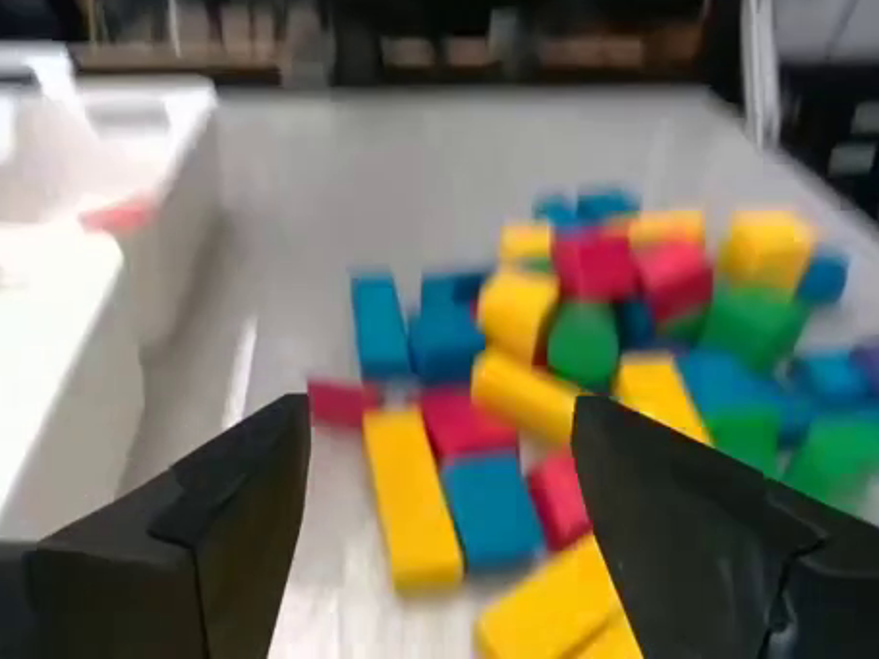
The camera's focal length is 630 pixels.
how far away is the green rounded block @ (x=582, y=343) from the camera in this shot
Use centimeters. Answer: 28.0 cm
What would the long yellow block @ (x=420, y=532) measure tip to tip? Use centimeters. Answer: 7.6 cm
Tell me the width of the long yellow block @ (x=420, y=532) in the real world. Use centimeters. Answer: 2.5 cm
